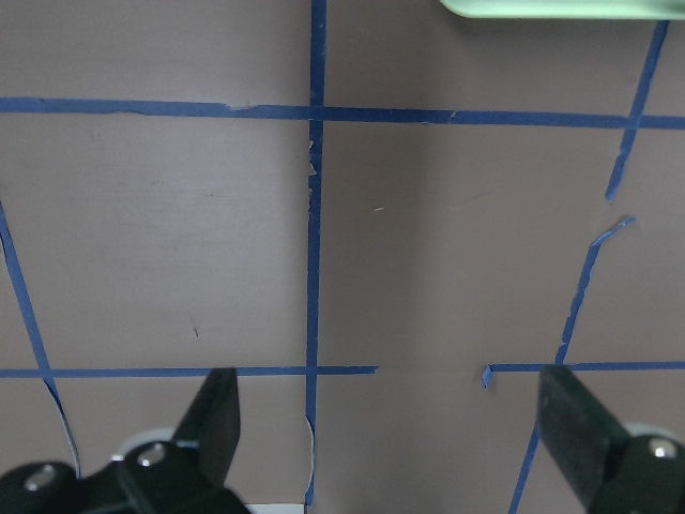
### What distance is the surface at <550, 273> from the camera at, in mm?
About 435 mm

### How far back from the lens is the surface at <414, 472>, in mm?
About 542 mm

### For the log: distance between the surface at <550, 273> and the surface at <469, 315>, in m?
About 0.079 m

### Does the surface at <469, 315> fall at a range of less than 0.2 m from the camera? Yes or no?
No

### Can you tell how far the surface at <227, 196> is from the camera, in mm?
About 381 mm

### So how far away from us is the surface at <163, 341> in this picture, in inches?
About 17.2 in

